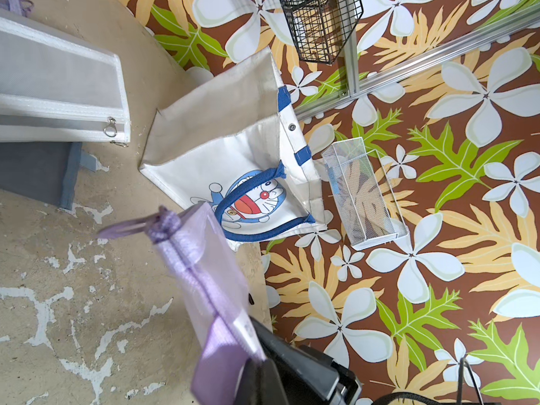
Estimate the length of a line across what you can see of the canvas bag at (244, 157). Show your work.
True size ~ 30.4 cm
Opposite edges: (160, 188), (303, 136)
Apparent size = sqrt((303 - 160)**2 + (188 - 136)**2) = 152 px
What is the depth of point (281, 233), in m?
0.538
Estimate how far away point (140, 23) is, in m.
0.531
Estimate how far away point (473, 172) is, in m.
0.678
